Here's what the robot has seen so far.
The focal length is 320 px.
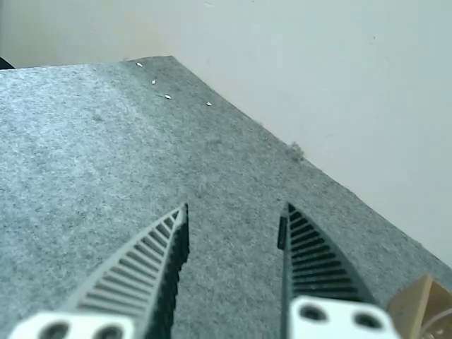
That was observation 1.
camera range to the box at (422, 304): 28.4 cm
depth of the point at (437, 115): 41.3 cm
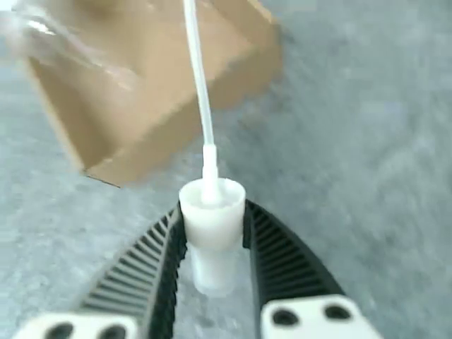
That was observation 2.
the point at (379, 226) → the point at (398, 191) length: 2.5 cm
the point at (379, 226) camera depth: 20.0 cm
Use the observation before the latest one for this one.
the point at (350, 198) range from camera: 50.6 cm
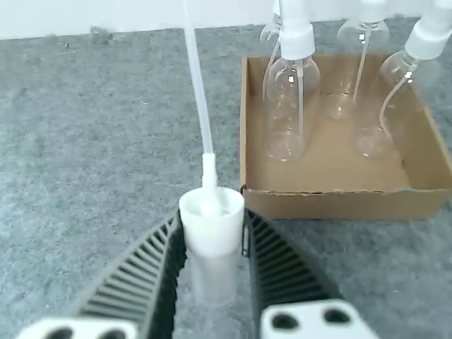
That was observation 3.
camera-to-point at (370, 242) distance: 25.8 cm
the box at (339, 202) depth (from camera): 25.1 cm
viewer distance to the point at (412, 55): 23.3 cm
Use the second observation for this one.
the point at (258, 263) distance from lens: 9.6 cm
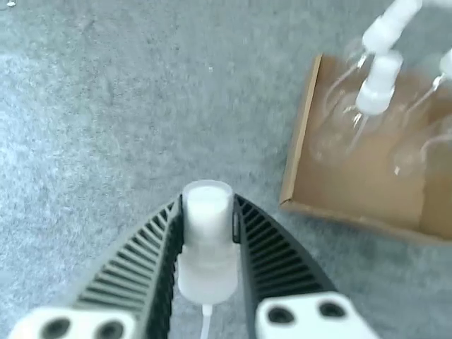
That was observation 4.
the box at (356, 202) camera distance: 35.9 cm
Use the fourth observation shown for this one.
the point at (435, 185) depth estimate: 34.7 cm
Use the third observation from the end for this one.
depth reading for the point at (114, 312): 7.9 cm
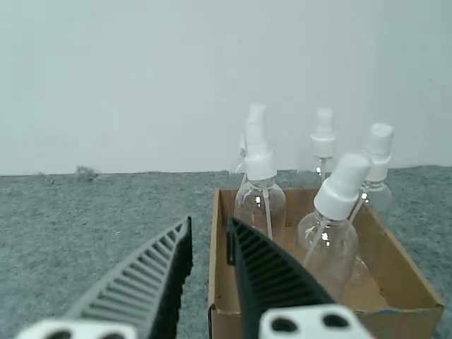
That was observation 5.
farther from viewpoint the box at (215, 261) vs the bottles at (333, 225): the box
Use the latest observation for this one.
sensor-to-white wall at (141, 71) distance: 46.3 cm
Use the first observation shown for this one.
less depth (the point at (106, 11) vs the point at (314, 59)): the point at (314, 59)
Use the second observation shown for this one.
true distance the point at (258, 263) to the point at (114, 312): 4.2 cm
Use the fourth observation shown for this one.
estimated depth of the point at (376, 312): 31.5 cm
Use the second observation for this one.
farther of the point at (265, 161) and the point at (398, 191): the point at (265, 161)
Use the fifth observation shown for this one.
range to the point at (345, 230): 22.8 cm
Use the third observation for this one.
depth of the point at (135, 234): 28.3 cm
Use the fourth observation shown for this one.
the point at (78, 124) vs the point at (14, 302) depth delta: 6.6 cm
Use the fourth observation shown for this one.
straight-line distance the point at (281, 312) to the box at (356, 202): 31.3 cm
